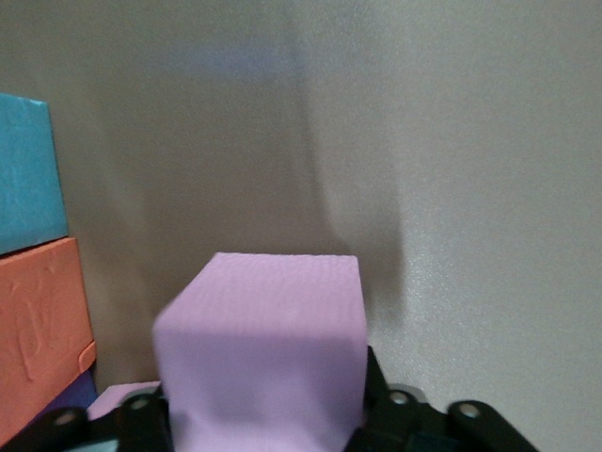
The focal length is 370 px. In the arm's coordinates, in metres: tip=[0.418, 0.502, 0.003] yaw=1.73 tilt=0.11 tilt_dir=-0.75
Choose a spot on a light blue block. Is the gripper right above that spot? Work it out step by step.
Light blue block: pixel (32, 209)
Where the gripper would land: (279, 360)
Offset right in the image ≈ -0.096 m
Offset up in the image ≈ 0.070 m
Image right, in the arm's axes = (cos(yaw), sin(yaw)) = (cos(1.73), sin(1.73)) = (-0.159, 0.987)
Image up, in the arm's axes = (-sin(yaw), cos(yaw)) = (-0.987, -0.159)
Move = offset right * image right + offset up * image up = -0.096 * (-0.159, 0.987) + 0.070 * (-0.987, -0.159) = (-0.054, -0.106) m
Target = tip + move = (0.418, 0.502) + (-0.054, -0.106) = (0.364, 0.396) m
Distance to move = sqrt((-0.054)^2 + (-0.106)^2) = 0.119 m
Lined up (within 0.02 m)? 0.119 >= 0.02, so no
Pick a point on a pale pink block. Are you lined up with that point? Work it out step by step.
Pale pink block: pixel (260, 343)
Where the gripper would land: (279, 360)
Offset right in the image ≈ 0.003 m
Offset up in the image ≈ 0.037 m
Image right, in the arm's axes = (cos(yaw), sin(yaw)) = (cos(1.73), sin(1.73)) = (-0.159, 0.987)
Image up, in the arm's axes = (-sin(yaw), cos(yaw)) = (-0.987, -0.159)
Move = offset right * image right + offset up * image up = 0.003 * (-0.159, 0.987) + 0.037 * (-0.987, -0.159) = (-0.037, -0.003) m
Target = tip + move = (0.418, 0.502) + (-0.037, -0.003) = (0.381, 0.499) m
Distance to move = sqrt((-0.037)^2 + (-0.003)^2) = 0.037 m
Lined up (within 0.02 m)? 0.037 >= 0.02, so no
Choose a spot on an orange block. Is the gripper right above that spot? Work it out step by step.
Orange block: pixel (47, 343)
Where the gripper would land: (279, 360)
Offset right in the image ≈ -0.092 m
Offset up in the image ≈ 0.017 m
Image right, in the arm's axes = (cos(yaw), sin(yaw)) = (cos(1.73), sin(1.73)) = (-0.159, 0.987)
Image up, in the arm's axes = (-sin(yaw), cos(yaw)) = (-0.987, -0.159)
Move = offset right * image right + offset up * image up = -0.092 * (-0.159, 0.987) + 0.017 * (-0.987, -0.159) = (-0.002, -0.094) m
Target = tip + move = (0.418, 0.502) + (-0.002, -0.094) = (0.416, 0.408) m
Distance to move = sqrt((-0.002)^2 + (-0.094)^2) = 0.094 m
Lined up (within 0.02 m)? 0.094 >= 0.02, so no
